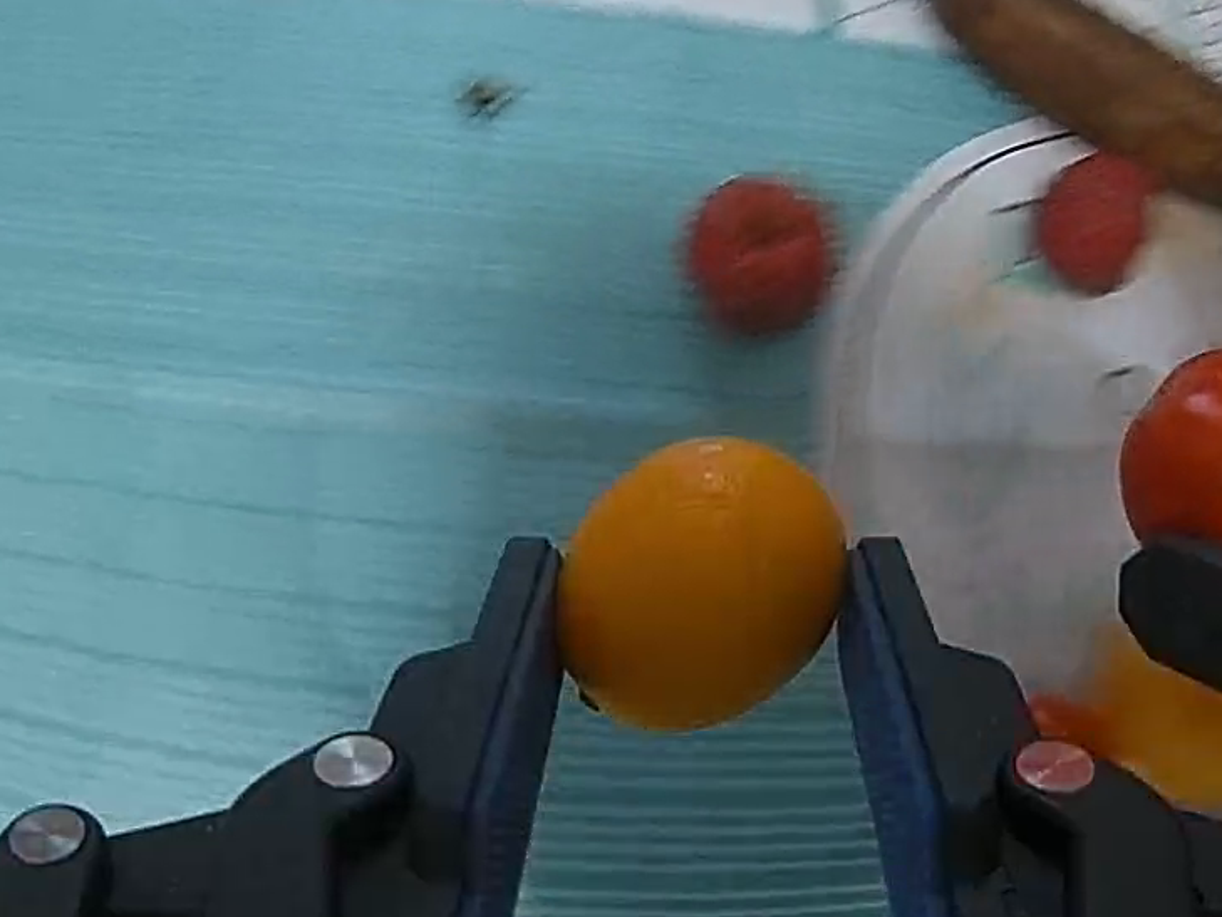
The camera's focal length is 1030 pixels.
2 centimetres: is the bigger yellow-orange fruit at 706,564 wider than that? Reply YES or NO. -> YES
